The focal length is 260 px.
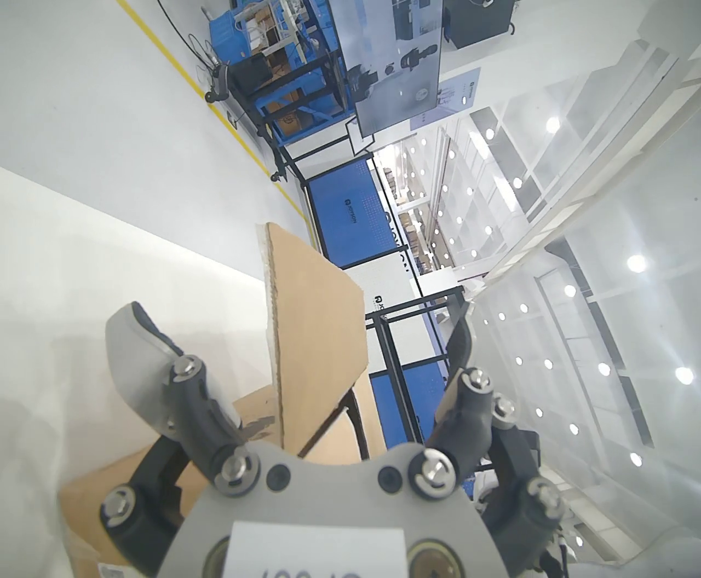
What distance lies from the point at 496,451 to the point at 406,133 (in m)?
3.633

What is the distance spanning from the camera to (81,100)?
90.2 cm

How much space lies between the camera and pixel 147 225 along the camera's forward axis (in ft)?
3.525

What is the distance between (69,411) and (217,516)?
0.190 meters

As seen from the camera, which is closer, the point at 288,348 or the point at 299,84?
the point at 288,348

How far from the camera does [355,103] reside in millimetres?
2290

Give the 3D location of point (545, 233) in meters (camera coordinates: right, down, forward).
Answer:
(3.720, -1.055, 4.475)

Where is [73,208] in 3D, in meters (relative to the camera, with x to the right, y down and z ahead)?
(-0.221, -0.072, 0.207)

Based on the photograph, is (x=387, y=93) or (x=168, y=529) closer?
(x=168, y=529)

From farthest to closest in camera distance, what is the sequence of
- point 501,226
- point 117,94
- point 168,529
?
point 501,226 → point 117,94 → point 168,529

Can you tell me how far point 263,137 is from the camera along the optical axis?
2540 mm

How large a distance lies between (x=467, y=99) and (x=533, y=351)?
4.886 m

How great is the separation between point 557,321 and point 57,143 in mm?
6534

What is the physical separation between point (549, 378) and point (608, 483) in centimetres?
197.9

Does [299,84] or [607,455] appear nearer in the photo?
[299,84]

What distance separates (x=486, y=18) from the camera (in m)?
2.111

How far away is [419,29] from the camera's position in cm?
188.2

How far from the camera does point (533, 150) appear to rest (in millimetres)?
3977

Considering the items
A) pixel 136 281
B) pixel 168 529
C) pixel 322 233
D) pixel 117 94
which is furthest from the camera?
pixel 322 233

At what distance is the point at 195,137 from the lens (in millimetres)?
1588

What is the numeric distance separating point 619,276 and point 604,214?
0.973 m

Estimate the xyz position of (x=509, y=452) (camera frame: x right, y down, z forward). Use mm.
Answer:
(50, 46, 73)

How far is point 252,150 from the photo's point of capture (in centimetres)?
236.5
